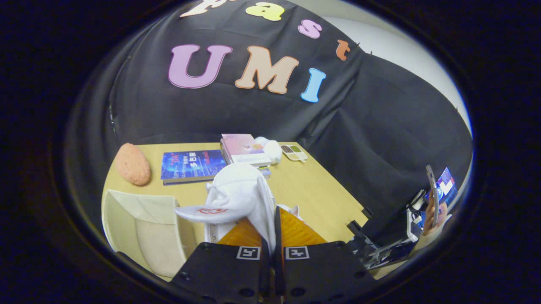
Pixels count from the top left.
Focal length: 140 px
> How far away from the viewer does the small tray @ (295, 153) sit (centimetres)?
86.0 cm
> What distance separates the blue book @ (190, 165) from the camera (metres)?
0.454 m
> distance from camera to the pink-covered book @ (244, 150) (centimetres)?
56.8 cm
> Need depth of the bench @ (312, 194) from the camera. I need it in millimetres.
584 mm
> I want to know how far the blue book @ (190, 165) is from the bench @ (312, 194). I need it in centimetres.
52.6 cm
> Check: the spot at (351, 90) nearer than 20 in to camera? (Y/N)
N
